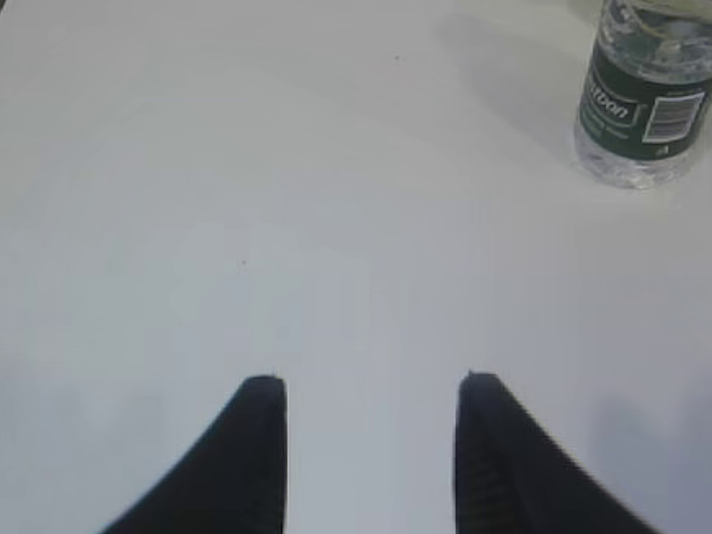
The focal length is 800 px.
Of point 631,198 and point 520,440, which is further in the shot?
point 631,198

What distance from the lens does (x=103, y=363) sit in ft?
1.251

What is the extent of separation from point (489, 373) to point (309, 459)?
8.8 centimetres

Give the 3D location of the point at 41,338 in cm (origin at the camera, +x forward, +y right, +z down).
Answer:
(39.0, -15.1, 3.4)

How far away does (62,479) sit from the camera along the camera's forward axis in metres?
0.355

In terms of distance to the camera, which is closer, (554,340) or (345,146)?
(554,340)

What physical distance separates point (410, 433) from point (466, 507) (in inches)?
9.66

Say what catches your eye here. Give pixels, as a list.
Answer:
- water bottle [657, 36]

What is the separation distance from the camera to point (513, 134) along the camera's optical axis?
1.418 ft

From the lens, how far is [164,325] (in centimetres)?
38.9

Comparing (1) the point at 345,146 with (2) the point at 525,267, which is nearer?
(2) the point at 525,267

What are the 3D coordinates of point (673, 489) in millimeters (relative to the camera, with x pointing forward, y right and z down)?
(333, 128, 89)

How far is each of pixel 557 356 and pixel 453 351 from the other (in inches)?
1.84

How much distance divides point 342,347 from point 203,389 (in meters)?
0.066

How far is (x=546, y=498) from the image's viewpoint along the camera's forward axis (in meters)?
0.085

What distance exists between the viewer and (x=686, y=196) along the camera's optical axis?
0.404 metres

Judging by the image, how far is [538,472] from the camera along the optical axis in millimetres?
90

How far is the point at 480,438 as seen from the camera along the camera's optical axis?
0.326ft
